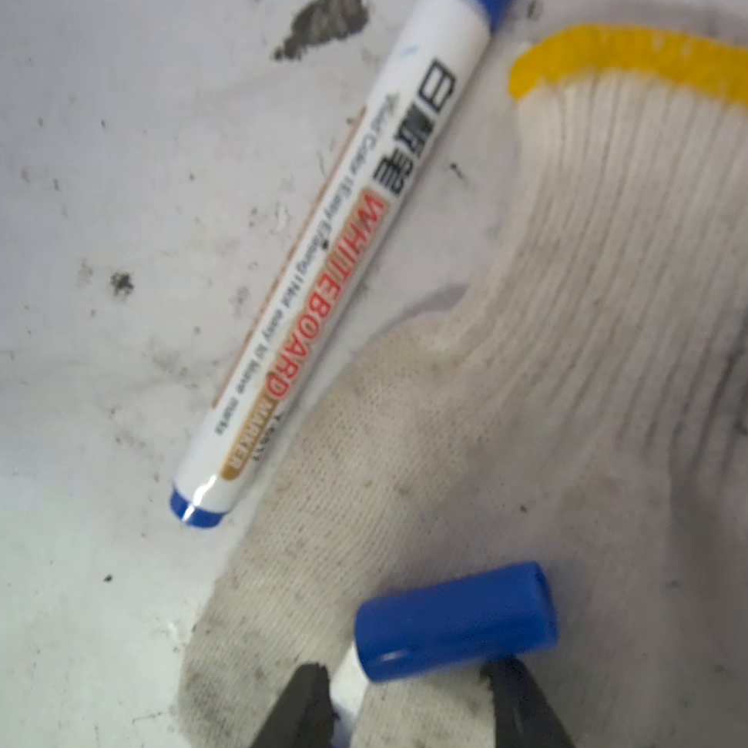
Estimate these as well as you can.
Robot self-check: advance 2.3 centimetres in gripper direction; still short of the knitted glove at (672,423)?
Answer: no
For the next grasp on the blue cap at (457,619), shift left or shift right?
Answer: right
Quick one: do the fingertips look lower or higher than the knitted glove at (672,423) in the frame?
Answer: lower
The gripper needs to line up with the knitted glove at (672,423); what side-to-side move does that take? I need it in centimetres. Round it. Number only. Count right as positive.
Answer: 4
